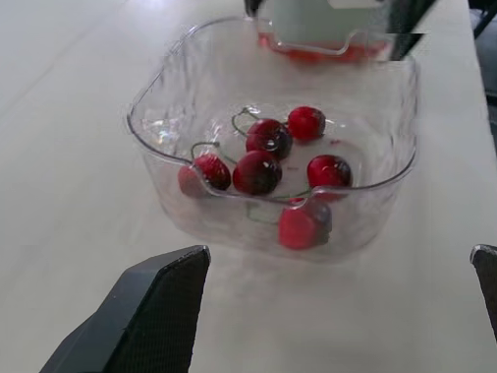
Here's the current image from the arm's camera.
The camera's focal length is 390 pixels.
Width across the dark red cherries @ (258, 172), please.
about 3.2 cm
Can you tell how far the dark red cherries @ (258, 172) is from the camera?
about 24.5 cm
